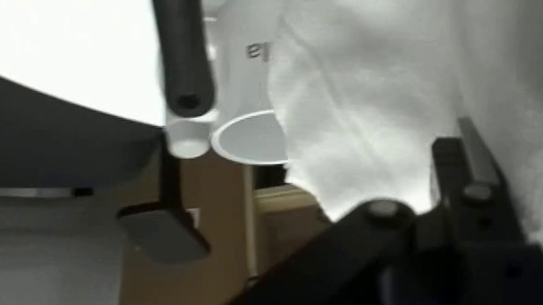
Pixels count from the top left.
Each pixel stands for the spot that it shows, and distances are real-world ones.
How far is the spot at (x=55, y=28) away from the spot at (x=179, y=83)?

approx. 145 millimeters

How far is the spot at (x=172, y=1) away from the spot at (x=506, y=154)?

approx. 242 millimeters

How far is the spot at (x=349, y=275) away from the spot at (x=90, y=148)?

approx. 1160 millimeters

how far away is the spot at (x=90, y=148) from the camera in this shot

approx. 1218 millimeters

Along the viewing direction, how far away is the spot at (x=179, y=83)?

approx. 392 millimeters

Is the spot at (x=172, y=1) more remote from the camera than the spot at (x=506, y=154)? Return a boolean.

true

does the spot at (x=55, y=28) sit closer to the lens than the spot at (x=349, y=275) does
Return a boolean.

false

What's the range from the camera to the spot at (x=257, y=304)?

approx. 99 millimeters

